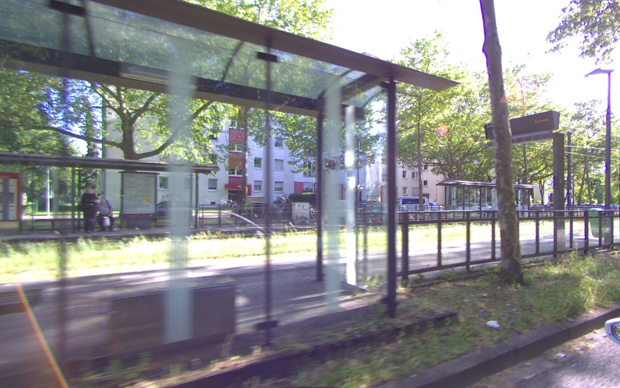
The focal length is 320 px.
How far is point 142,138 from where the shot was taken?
32.2 metres

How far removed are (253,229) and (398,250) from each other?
8.74m

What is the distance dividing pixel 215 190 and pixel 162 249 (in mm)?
29752

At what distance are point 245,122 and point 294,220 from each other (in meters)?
4.94

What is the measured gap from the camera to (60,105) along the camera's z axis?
1.88 meters

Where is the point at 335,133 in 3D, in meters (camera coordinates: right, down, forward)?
(0.22, -0.56, 2.93)

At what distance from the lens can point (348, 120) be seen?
3768 millimetres

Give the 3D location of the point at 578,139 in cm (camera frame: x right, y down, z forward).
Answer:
(2625, -541, 3137)

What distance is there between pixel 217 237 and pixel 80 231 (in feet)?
13.5

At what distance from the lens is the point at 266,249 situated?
8678 millimetres

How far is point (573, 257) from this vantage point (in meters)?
6.20

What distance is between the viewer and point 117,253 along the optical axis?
7381mm

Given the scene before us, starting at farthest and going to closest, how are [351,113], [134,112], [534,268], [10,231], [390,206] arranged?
[134,112] > [10,231] > [534,268] > [351,113] > [390,206]

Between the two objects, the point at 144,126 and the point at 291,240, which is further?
the point at 144,126

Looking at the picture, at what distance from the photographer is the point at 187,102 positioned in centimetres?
229

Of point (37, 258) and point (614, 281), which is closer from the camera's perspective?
point (614, 281)

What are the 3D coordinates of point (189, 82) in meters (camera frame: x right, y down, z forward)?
(-0.90, -0.80, 2.33)

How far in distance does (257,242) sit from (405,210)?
5.46 meters

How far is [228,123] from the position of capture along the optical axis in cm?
3774

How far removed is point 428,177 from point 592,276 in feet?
183

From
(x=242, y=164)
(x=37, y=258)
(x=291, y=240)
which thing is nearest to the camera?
(x=37, y=258)

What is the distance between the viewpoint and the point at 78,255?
22.7ft
